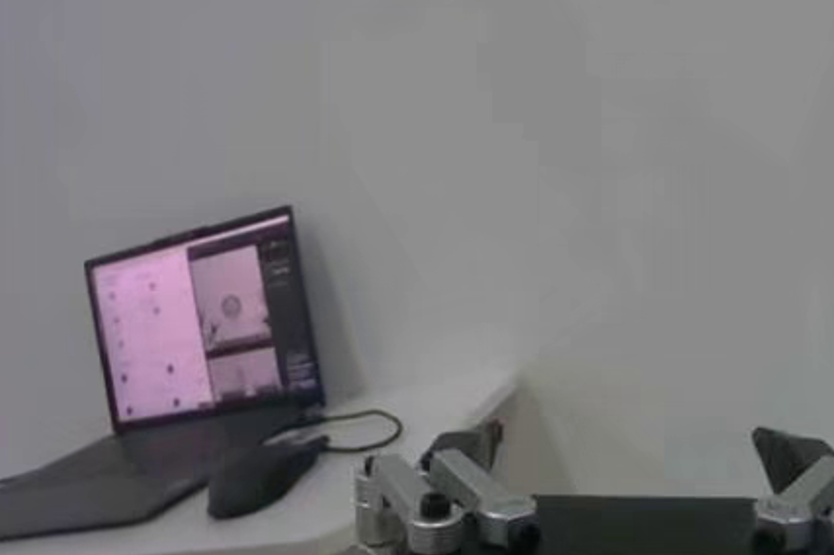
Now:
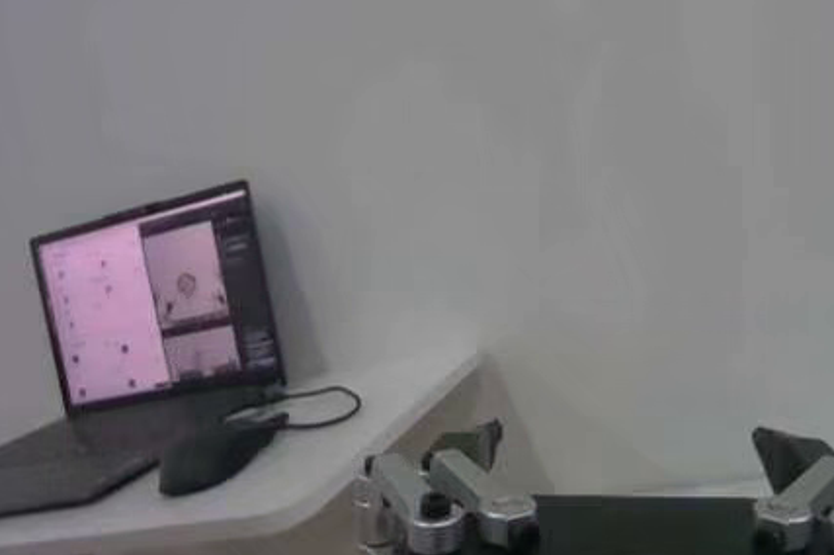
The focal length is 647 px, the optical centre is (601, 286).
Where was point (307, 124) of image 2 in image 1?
[350, 151]
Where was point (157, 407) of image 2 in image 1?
[200, 426]
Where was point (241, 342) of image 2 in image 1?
[282, 364]
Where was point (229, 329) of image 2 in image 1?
[271, 351]
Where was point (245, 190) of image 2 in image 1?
[289, 215]
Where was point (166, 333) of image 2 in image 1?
[211, 354]
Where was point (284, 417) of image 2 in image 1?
[324, 440]
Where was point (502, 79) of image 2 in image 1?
[541, 108]
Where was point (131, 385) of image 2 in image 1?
[176, 405]
